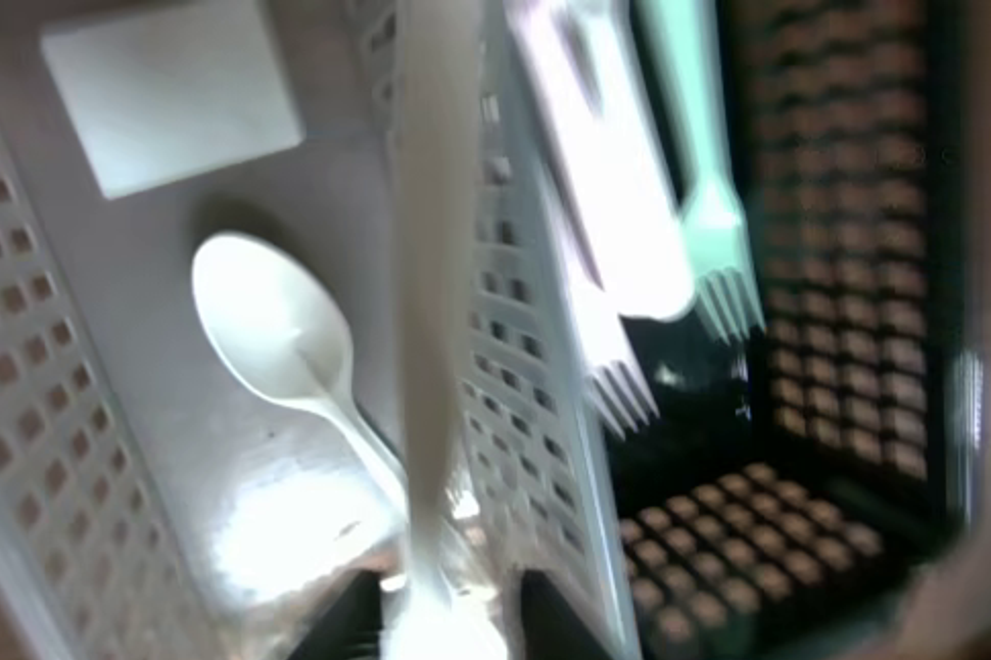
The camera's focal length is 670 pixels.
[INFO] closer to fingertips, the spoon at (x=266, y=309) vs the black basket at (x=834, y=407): spoon
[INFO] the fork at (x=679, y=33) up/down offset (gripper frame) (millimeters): 76 up
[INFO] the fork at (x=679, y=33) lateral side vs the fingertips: right
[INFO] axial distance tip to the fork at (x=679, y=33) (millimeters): 172
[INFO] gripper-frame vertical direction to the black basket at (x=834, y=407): down
